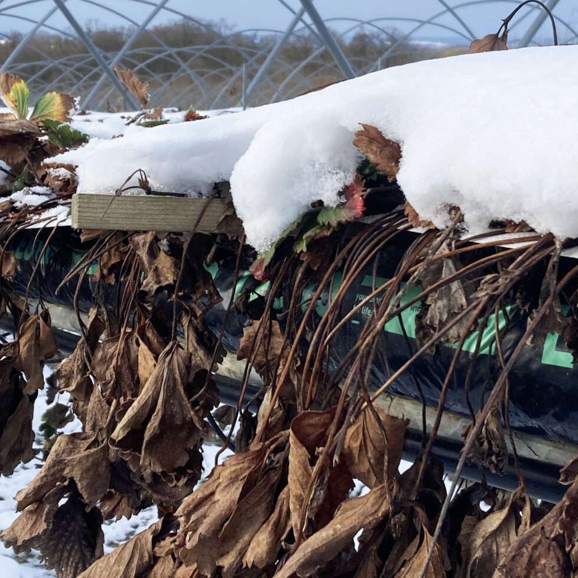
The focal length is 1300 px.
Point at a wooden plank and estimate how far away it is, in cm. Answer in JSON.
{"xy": [149, 213], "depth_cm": 140.4}
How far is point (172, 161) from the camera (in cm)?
140.2
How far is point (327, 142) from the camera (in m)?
1.235
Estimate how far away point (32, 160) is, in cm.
176.9
